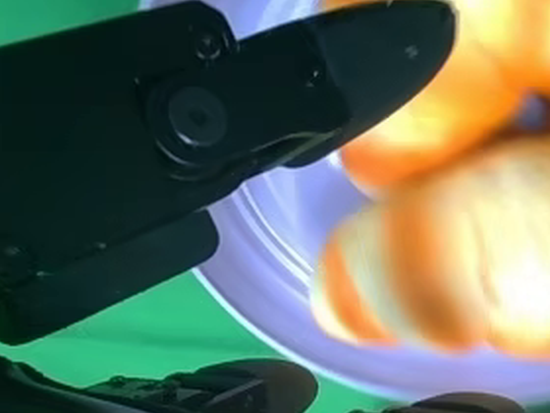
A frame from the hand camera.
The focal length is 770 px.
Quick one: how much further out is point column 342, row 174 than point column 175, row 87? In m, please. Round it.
~0.18 metres.

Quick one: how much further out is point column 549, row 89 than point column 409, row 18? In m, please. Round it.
~0.10 metres.

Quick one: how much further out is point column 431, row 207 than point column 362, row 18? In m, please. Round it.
~0.10 metres.

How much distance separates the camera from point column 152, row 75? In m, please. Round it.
~0.08 metres.

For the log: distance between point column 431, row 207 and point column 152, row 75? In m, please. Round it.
~0.12 metres.

